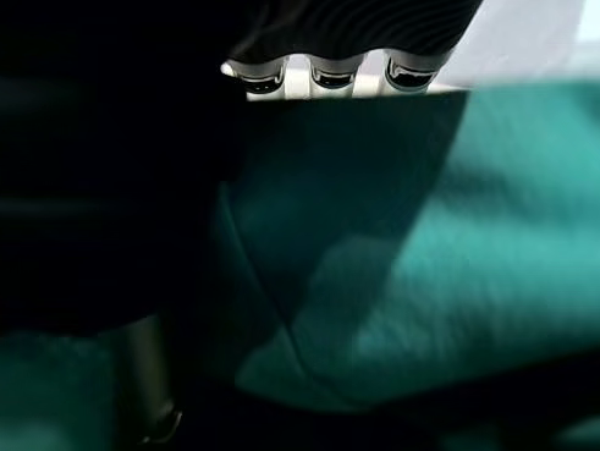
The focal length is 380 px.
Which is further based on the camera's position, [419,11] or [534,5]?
[534,5]

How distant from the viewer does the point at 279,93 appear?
125mm

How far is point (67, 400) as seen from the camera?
80mm

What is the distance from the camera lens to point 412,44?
4.03 inches

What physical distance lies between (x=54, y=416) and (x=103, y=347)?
0.016 meters

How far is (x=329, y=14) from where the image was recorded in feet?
0.295

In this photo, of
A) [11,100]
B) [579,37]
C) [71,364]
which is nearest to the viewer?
[11,100]

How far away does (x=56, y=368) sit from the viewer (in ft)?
0.261

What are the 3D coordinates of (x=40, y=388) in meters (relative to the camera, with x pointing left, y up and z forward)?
(0.054, -0.034, 0.078)

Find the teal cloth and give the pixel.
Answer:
[508, 216]

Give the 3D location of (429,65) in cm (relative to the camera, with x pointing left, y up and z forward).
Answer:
(-3.5, 4.3, 11.0)

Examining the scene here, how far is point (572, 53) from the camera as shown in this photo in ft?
1.215

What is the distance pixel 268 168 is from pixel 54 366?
0.066 m

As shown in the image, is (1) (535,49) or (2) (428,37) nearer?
(2) (428,37)

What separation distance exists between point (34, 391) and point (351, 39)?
106mm

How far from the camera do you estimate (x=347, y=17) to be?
0.300 ft

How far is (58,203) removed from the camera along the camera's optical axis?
6.3 cm

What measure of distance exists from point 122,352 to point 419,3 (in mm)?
102
